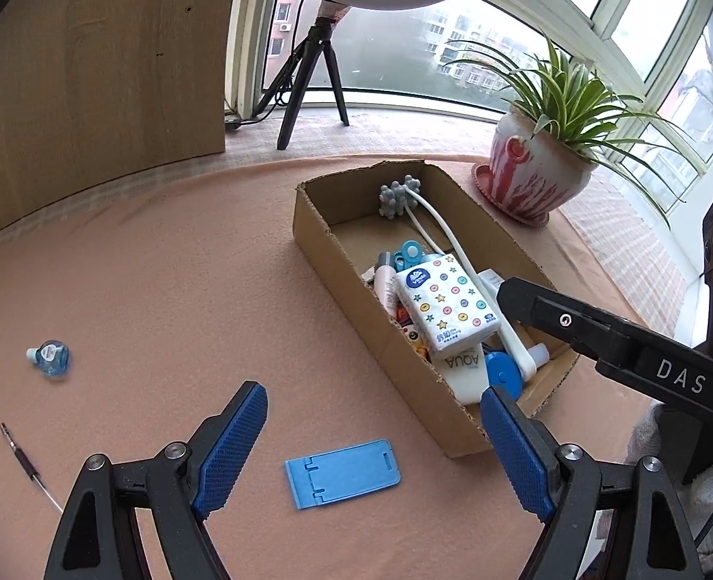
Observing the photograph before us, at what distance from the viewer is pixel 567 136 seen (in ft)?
0.996

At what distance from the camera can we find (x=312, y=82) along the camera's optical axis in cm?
48.2

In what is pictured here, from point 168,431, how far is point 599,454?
0.408 meters

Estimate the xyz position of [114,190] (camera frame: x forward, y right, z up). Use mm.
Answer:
(292, -306, 125)

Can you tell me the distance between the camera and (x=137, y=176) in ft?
1.030

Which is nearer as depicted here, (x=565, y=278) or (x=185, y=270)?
(x=185, y=270)

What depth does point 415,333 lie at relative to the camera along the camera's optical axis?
238 millimetres

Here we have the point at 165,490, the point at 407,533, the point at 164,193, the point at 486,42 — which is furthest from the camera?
the point at 486,42

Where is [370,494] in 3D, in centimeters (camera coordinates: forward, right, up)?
(18.6, 0.8, -14.3)

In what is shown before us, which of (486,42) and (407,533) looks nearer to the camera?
(407,533)

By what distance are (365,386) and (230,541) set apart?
6.22 inches

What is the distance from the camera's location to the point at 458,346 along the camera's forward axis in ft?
0.691

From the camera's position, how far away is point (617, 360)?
0.072 metres

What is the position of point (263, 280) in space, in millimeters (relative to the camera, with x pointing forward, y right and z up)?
(268, -82, 8)

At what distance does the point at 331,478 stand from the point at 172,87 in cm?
43.1

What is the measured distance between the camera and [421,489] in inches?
7.62

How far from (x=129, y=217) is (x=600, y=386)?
579mm

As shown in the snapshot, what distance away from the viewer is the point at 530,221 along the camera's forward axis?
41.5 centimetres

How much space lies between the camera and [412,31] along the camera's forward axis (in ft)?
1.475

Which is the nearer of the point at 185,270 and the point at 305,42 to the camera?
the point at 185,270

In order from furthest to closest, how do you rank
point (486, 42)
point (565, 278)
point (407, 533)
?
point (486, 42) > point (565, 278) > point (407, 533)

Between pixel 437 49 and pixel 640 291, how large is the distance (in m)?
0.653

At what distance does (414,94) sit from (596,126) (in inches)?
16.81
